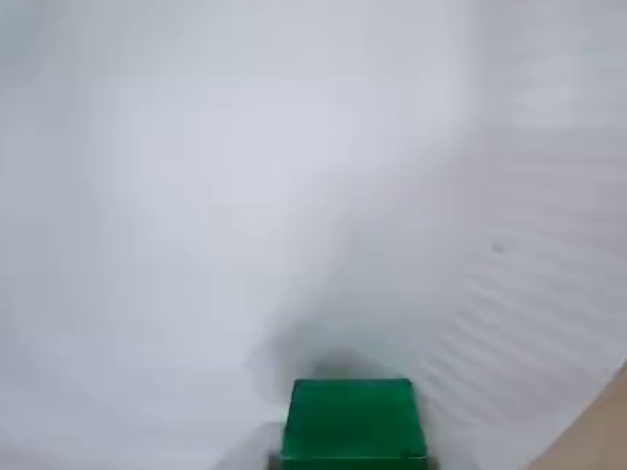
Need depth of pixel (29, 289) from the camera. Answer: Roughly 0.088 m.
In the actual world, pixel (19, 103) is how far from pixel (450, 124)? Answer: 0.066 m
What's the depth to pixel (450, 124)? Answer: I'd estimate 0.080 m.
Say the depth of pixel (119, 240). Answer: The camera is 0.085 m from pixel (119, 240).
Need the farther of pixel (19, 103) and pixel (169, 431) from the camera. Answer: It would be pixel (169, 431).
Report the depth value at pixel (95, 193). Answer: 0.082 m, roughly.
What's the distance from my viewpoint to pixel (23, 221)? Answer: About 0.083 m.
What is the direct line distance between pixel (95, 193) and pixel (23, 221)? Answer: About 0.014 m.
